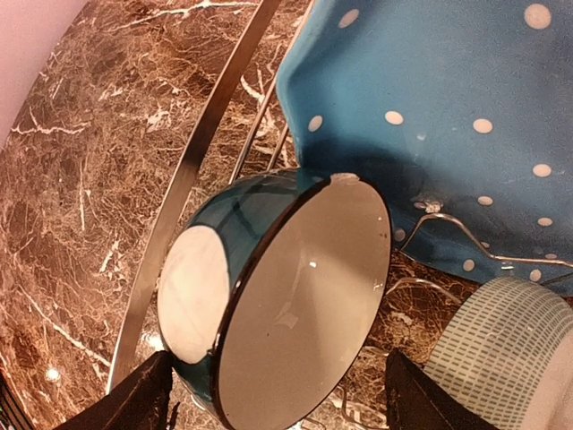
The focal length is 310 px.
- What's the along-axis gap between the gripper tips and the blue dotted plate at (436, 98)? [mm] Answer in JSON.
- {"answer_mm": 31}
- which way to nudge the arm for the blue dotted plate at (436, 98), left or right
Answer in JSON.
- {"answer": "right"}
